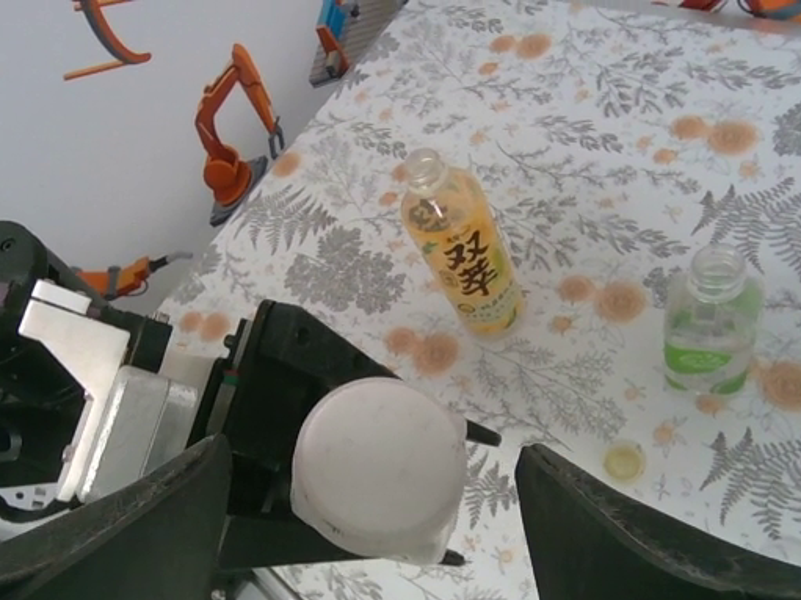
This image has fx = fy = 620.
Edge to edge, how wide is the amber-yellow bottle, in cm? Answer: 5.7
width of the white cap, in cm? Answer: 3.9
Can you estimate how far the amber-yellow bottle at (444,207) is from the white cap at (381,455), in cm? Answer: 32.4
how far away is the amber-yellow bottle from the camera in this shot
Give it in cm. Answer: 43.0
